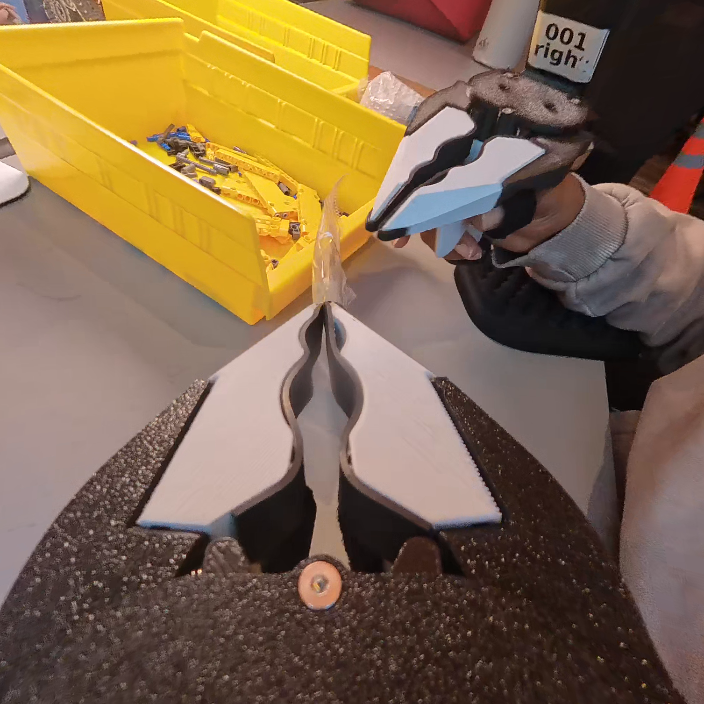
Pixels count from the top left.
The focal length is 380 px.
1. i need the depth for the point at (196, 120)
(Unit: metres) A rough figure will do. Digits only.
0.42
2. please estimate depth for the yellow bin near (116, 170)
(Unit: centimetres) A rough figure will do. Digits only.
24
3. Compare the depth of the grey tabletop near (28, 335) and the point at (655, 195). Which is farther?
point at (655, 195)
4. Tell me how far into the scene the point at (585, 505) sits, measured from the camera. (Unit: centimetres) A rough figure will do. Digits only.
26
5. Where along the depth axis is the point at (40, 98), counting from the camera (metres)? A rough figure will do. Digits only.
0.23
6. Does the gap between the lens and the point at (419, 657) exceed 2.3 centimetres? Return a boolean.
true
